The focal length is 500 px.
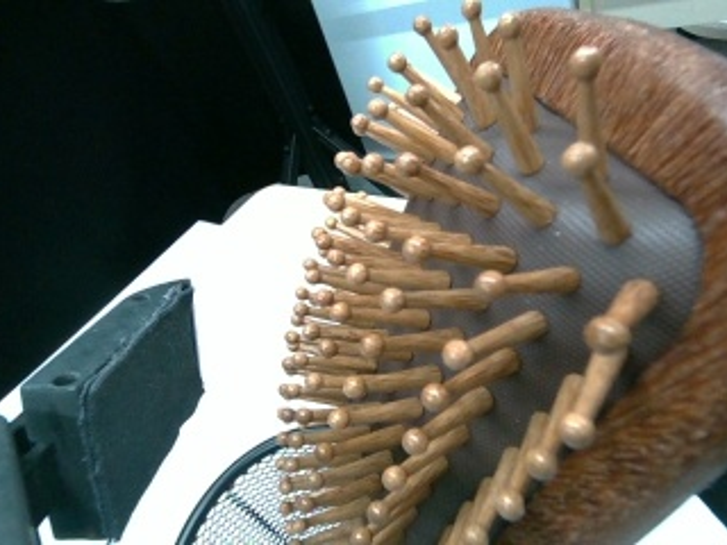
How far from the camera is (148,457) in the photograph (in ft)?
0.25

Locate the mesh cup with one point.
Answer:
(239, 512)

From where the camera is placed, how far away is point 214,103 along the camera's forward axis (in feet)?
4.66

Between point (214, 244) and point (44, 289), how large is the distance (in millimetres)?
933

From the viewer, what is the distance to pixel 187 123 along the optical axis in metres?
1.38

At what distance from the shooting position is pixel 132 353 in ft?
0.24

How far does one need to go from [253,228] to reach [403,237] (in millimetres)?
462

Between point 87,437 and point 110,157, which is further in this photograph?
point 110,157

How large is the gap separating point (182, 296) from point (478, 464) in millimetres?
59

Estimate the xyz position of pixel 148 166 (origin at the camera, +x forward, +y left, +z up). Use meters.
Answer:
(1.325, 0.582, 0.287)

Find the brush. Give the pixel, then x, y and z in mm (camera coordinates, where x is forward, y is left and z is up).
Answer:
(557, 282), at (50, -20, -1)

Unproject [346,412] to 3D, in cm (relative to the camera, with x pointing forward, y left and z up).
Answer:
(6.9, 0.2, -1.9)

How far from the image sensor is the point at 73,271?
4.042 feet

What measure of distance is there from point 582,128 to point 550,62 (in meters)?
0.02

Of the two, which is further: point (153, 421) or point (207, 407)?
point (207, 407)

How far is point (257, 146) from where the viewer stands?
5.004 ft

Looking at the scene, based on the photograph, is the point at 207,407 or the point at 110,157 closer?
the point at 207,407

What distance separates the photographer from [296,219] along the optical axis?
491mm

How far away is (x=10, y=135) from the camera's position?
1.07 metres
